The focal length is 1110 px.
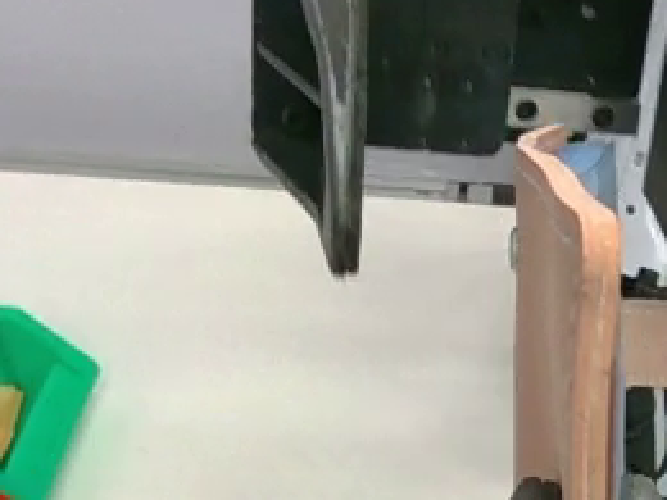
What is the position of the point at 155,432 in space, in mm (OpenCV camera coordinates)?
(-113, 121, 771)

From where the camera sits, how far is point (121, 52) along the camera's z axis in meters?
0.993

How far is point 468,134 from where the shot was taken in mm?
278

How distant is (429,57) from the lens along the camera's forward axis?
272 millimetres

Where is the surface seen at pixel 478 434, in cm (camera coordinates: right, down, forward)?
(9.8, 12.4, 74.3)

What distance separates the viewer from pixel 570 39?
278 mm

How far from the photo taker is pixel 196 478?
73.8 centimetres

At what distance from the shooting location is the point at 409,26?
270 mm

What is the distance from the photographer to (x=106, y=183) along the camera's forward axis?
97.3cm

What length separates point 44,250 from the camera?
36.09 inches

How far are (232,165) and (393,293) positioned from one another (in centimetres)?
24.7

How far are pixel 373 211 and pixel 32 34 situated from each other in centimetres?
31.2

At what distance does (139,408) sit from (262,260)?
0.546 ft

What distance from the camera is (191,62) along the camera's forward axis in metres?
0.987

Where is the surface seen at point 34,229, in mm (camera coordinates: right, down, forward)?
(-220, -13, 935)
